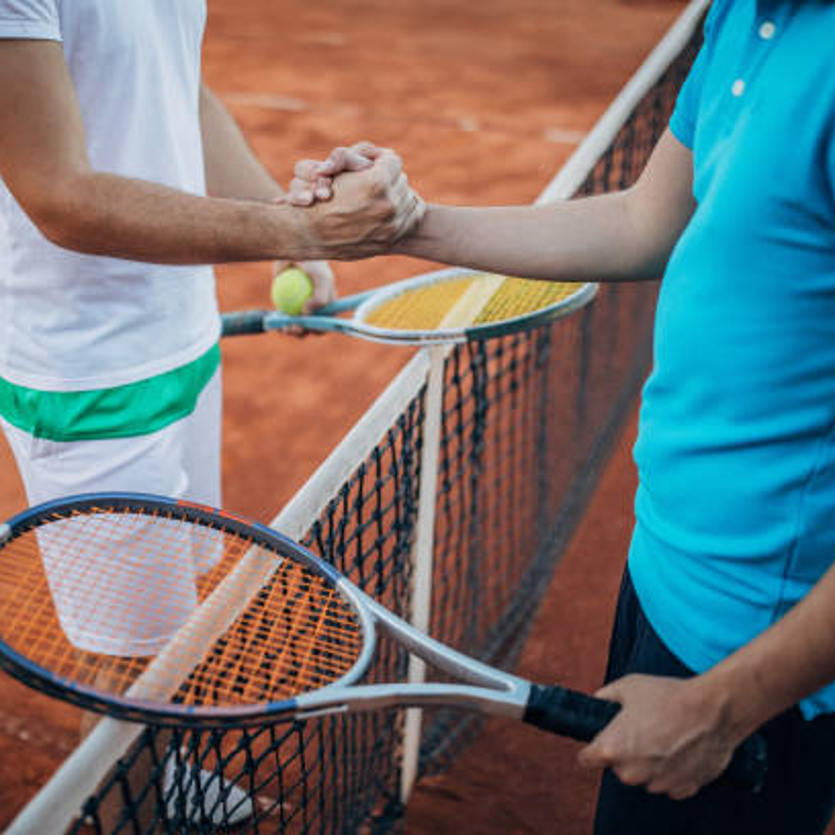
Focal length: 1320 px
Estimate the true distance between the tennis racket @ x=224, y=629 and the racket grip @ x=602, y=713.
A: 0.59 m
B: 0.19 m
C: 0.33 m
D: 0.11 m
C: 0.33 m
I'm checking: the racket grip @ x=602, y=713 further than 0.6 m from the camera?
A: Yes
B: No
A: Yes
How far into the scene is the tennis racket @ x=224, y=629, counting from the camera?
A: 0.50 m
B: 1.78 m
C: 1.17 m
D: 0.76 m
C: 1.17 m
Compare the depth of the spot at pixel x=805, y=637 and the spot at pixel x=524, y=248; which is closer to the camera?
A: the spot at pixel x=524, y=248
B: the spot at pixel x=805, y=637
B: the spot at pixel x=805, y=637
From the spot at pixel x=805, y=637, how far is the spot at pixel x=373, y=189?
A: 1.27 m
B: 0.64 m
C: 4.95 m
D: 2.51 m
B: 0.64 m
In this picture, how far from the camera is the spot at pixel x=177, y=604?
A: 1.49 m
B: 0.68 m
A: 1.49 m
Give me the depth of the spot at pixel x=373, y=189.
A: 2.08 m
B: 1.36 m
C: 0.89 m
B: 1.36 m
